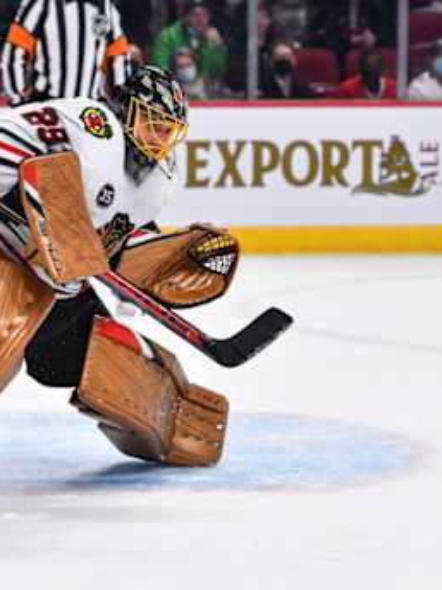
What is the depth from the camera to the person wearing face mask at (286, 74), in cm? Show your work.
Edges: (284, 40), (284, 99)
Physical size across the line of sight ≈ 25.9 cm
Apparent size = 99 − 40 = 59 px
Focal length ≈ 3870 px
Distance from the camera = focal length × physical size / apparent size = 3870 × 25.9 / 59 = 1698.9 cm
